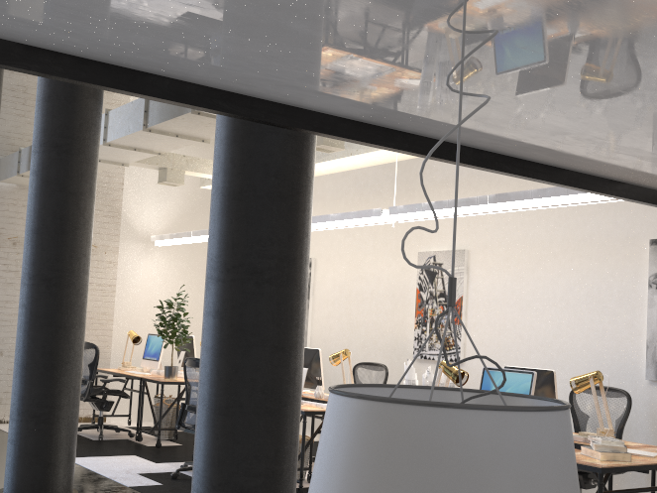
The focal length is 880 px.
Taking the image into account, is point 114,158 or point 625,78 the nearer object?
point 625,78

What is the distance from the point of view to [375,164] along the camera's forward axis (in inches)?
351

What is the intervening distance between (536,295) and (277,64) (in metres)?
6.06

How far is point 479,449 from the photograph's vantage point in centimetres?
104

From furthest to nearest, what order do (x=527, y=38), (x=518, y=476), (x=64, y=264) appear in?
(x=64, y=264) > (x=527, y=38) > (x=518, y=476)

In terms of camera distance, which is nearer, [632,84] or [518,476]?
[518,476]

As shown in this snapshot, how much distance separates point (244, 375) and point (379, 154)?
4.54m

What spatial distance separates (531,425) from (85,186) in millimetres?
6291

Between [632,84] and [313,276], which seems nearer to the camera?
[632,84]

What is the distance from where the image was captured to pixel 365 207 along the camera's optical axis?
1079cm

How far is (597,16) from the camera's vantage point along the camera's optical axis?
236 cm

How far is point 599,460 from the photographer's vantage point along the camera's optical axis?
5.27 m

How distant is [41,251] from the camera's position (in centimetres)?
677

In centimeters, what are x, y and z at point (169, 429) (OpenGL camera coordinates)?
(-184, -211, -1010)

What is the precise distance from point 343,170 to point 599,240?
9.03 ft

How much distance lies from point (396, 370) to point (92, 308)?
425cm

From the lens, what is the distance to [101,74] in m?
3.01

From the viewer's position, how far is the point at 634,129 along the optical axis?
356 centimetres

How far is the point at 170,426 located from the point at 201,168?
3021 mm

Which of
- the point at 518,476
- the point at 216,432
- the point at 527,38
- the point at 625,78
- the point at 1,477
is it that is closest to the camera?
the point at 518,476

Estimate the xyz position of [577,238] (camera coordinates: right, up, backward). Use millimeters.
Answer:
(2296, 72, -8184)

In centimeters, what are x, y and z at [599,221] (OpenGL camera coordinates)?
(244, 22, -801)

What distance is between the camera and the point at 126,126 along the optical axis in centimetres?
772
